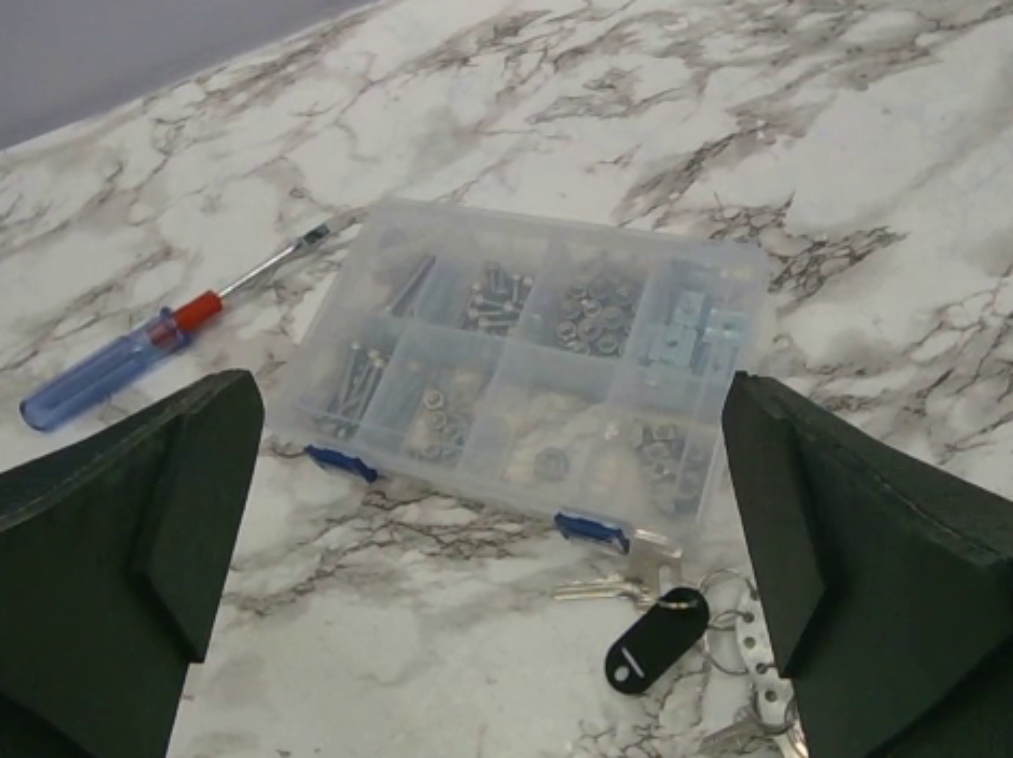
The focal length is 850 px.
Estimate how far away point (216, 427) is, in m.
0.129
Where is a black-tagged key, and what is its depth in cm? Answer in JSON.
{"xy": [673, 623], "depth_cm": 32.6}
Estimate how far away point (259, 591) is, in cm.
38.0
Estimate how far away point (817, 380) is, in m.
0.372
